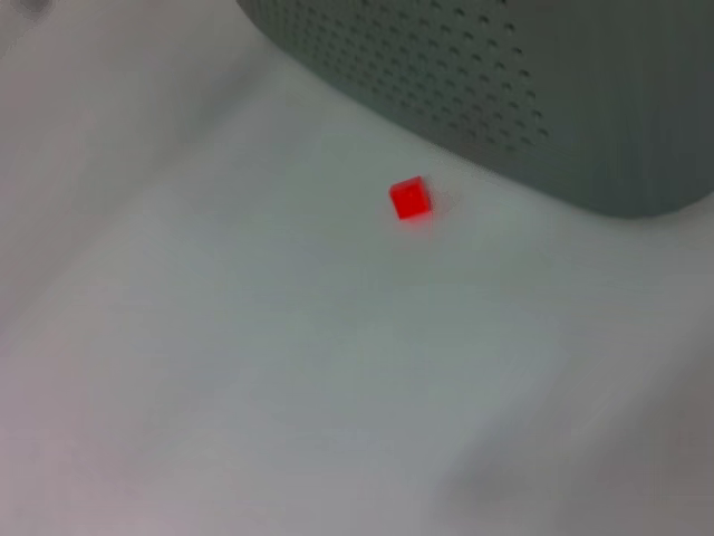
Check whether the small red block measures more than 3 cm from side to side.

no

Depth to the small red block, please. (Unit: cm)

32.2 cm

